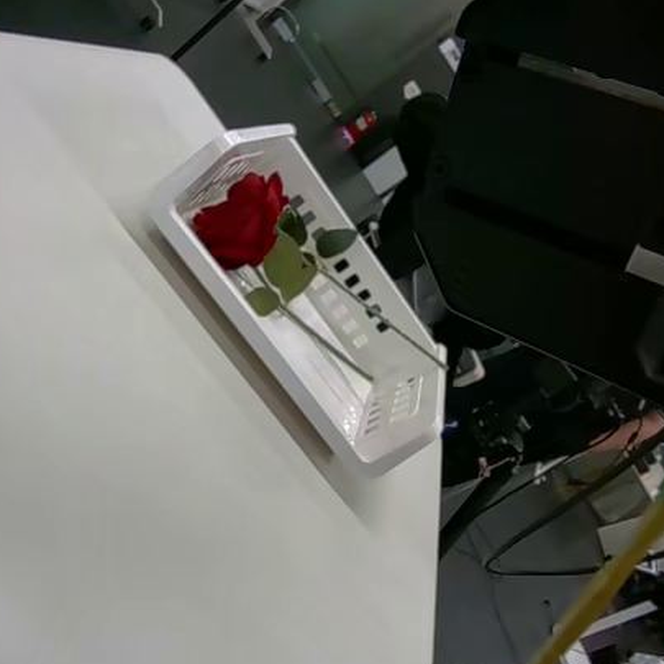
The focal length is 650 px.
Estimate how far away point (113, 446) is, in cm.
43.9
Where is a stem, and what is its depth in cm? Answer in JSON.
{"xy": [359, 300], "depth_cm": 86.2}
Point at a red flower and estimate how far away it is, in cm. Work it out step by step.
Location: (250, 213)
Edge pixels: (227, 193), (271, 248)
Size in pixels = sqrt((271 - 227)**2 + (248 - 193)**2) = 70 px
True size ~ 7.6 cm
Distance from the camera = focal length * true size / size in pixels = 650 * 7.6 / 70 = 70.6 cm
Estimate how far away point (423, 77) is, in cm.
540.4
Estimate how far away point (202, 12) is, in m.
3.869
